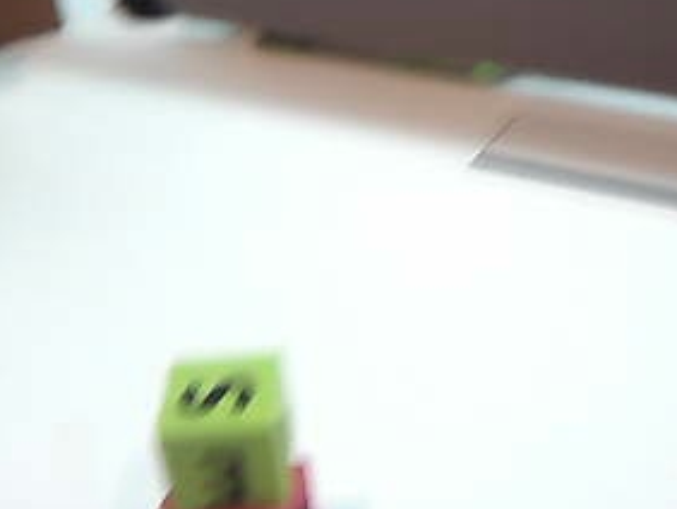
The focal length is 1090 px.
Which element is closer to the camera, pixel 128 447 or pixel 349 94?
pixel 128 447

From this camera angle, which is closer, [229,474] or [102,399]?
[229,474]

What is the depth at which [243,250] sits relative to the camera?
77.1 cm

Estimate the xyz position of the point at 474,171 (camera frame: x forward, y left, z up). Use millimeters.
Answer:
(836, -105, 64)

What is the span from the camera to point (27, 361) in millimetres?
691

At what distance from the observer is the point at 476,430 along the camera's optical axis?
1.945 ft

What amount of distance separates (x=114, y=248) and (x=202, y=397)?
1.066 ft

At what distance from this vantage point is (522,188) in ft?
2.65

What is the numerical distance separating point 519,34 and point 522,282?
294 mm

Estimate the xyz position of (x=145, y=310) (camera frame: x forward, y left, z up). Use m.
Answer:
(0.723, 0.123, -0.035)

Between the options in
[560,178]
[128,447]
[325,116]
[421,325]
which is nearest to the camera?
[128,447]

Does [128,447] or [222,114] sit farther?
[222,114]

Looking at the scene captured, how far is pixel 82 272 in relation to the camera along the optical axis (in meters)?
0.77

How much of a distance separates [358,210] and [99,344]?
0.692 feet

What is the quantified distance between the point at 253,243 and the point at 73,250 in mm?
126

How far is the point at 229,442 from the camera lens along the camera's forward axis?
0.47 m

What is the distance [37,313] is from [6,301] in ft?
0.09

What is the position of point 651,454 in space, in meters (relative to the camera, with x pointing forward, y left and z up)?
(0.564, -0.162, -0.104)

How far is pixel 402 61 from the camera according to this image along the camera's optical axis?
1024 mm

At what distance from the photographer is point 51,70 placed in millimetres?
1077

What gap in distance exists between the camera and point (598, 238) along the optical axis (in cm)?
73.7

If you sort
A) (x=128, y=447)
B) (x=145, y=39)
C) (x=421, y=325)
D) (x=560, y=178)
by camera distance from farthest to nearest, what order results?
1. (x=145, y=39)
2. (x=560, y=178)
3. (x=421, y=325)
4. (x=128, y=447)

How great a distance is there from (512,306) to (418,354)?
73mm
